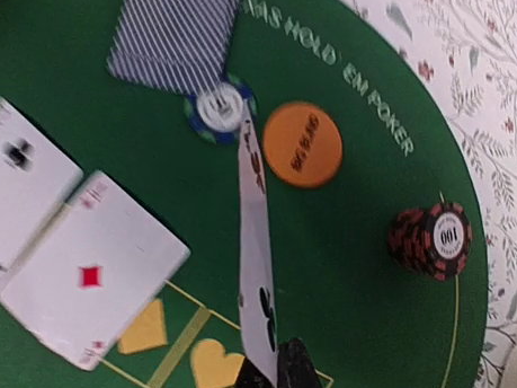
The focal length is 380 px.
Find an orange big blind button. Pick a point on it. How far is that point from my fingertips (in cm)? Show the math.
Where the fingertips would meet: pixel (277, 352), depth ≈ 9.3 cm
Orange big blind button: pixel (301, 138), depth ≈ 21.9 cm
Ahead = object depth - fingertip depth = 21.9 - 9.3 = 12.6 cm
Right of the fingertips ≈ 1.5 cm
Down from the fingertips ≈ -6.2 cm
Total distance = sqrt(ahead^2 + right^2 + down^2) = sqrt(12.6^2 + 1.5^2 + (-6.2)^2) = 14.1 cm
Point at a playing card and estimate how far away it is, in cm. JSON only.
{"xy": [106, 258], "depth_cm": 17.1}
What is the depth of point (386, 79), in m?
0.26
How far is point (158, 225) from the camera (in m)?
0.18
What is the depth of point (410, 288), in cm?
22.8
